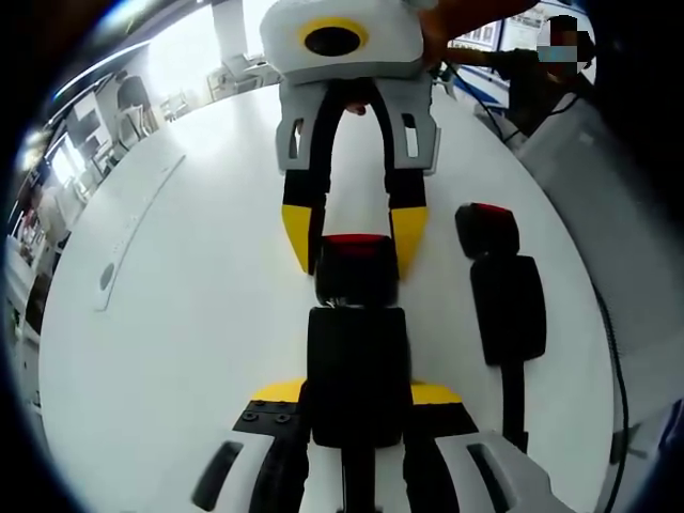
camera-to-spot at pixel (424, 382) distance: 4.8 inches
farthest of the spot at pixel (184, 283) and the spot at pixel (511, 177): the spot at pixel (511, 177)
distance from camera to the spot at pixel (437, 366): 5.0 inches
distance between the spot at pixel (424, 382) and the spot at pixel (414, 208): 4.1 inches
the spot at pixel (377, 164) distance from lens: 8.9 inches
